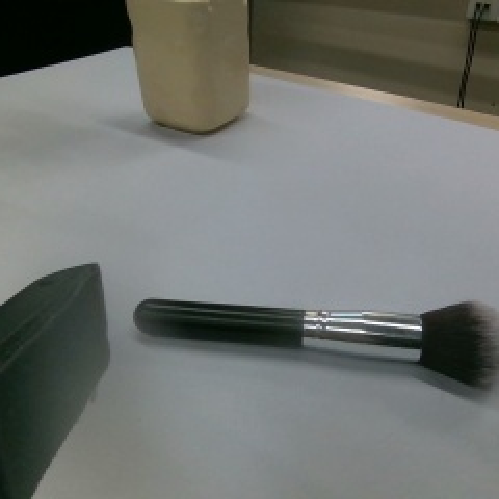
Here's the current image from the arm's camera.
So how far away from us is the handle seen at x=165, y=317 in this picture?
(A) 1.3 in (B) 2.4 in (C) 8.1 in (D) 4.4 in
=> C
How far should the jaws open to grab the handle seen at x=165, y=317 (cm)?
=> 1.6 cm
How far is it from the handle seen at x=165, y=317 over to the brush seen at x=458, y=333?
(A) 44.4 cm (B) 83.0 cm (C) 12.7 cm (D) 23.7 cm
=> C
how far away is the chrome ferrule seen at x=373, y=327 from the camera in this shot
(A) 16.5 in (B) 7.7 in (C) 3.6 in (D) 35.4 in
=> B
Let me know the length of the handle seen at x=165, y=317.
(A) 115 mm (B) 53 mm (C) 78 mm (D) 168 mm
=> C
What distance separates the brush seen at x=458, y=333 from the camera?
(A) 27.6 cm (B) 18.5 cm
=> B
